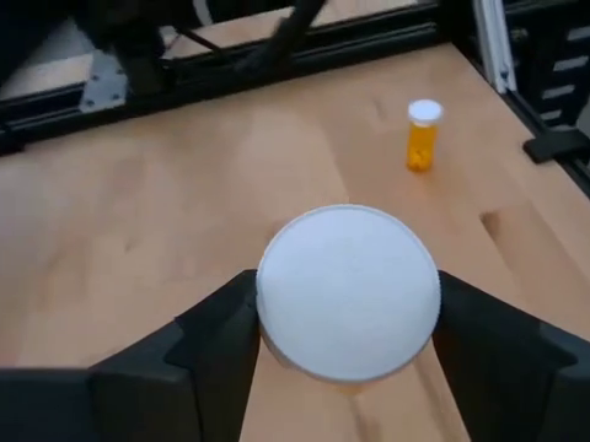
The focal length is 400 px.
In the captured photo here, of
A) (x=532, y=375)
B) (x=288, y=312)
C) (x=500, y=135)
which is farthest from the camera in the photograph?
(x=500, y=135)

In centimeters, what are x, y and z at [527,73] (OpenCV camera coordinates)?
(31.1, -19.8, 52.0)

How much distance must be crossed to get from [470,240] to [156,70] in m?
0.367

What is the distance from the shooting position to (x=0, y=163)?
45.2 centimetres

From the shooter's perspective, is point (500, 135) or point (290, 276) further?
point (500, 135)

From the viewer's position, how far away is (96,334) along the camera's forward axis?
0.304m

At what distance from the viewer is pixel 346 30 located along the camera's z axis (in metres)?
0.484

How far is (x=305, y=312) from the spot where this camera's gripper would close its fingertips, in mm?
21

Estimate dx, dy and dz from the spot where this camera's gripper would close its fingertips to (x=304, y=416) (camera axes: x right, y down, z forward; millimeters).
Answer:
(-7, 102, 137)

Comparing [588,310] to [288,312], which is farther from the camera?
[588,310]

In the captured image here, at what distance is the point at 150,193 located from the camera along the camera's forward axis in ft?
1.274

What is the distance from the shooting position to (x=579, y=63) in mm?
517

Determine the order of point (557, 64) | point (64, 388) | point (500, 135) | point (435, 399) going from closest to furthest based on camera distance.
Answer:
point (64, 388)
point (435, 399)
point (500, 135)
point (557, 64)

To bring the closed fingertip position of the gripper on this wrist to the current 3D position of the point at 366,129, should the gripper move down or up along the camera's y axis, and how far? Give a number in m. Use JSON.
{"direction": "up", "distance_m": 0.112}

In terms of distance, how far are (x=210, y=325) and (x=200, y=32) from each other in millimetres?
583

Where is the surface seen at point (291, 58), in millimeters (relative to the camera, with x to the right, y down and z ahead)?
(-3, -188, 462)

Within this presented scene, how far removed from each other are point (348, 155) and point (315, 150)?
0.034 m

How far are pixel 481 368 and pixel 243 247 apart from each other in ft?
0.880

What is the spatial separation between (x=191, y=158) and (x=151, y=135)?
0.228 ft

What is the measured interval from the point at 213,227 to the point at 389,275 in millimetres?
275

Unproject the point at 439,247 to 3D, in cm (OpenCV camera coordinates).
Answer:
(11.2, 2.1, 30.5)

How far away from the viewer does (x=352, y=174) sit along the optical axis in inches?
14.37

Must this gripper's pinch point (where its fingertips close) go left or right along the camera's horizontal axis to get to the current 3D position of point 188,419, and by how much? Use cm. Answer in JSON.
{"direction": "left", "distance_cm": 2.9}

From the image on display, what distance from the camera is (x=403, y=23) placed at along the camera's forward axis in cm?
48.9

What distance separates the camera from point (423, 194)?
339mm

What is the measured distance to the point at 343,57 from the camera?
0.463m

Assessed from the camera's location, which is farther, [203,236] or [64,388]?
[203,236]
